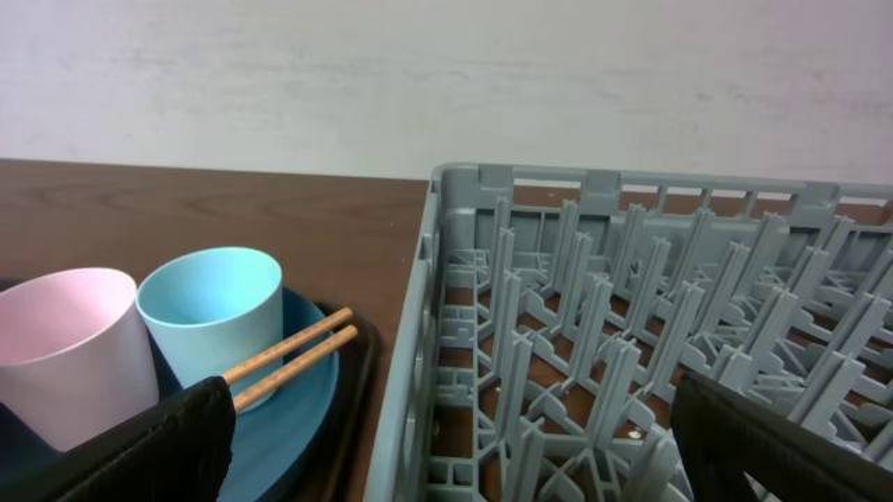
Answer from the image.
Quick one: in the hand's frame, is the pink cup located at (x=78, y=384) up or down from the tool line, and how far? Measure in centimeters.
7.9 cm down

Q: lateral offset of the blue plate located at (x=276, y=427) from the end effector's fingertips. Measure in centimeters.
10.1 cm to the left

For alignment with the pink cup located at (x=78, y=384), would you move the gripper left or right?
left

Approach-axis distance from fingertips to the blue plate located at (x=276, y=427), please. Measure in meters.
0.130 m

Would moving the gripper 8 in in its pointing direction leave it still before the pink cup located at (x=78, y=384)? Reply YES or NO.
NO

